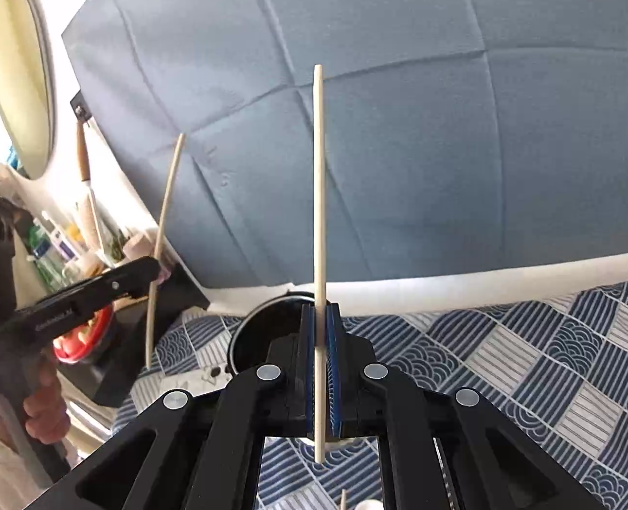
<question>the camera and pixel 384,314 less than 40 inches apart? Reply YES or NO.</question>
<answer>YES.</answer>
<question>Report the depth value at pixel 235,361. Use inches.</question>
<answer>About 9.5 inches.</answer>
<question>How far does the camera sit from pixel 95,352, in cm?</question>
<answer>About 41.4 centimeters.</answer>
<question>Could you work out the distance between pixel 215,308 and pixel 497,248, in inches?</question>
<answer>About 22.2 inches.</answer>
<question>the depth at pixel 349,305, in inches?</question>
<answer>About 18.1 inches.</answer>
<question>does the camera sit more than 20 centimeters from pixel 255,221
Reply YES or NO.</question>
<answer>YES.</answer>
